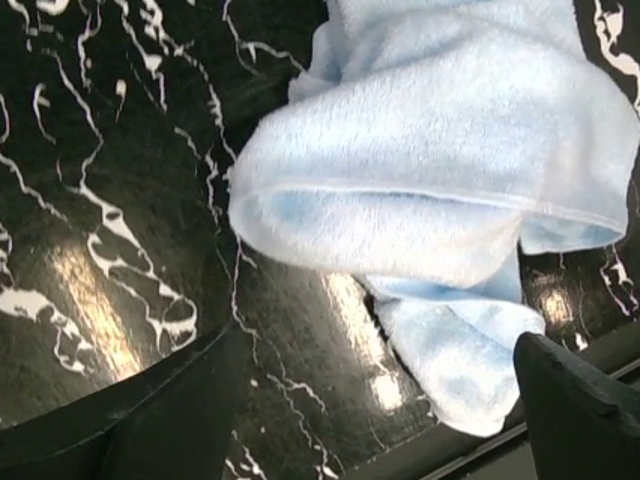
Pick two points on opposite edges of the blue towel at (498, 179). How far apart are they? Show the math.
True size ~ 21.2 cm
Edge pixels: (312, 62), (602, 245)
Size in the image = sqrt((602 - 312)**2 + (245 - 62)**2) = 343 px
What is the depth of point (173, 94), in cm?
30.7
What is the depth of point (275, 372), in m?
0.347
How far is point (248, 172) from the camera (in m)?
0.258
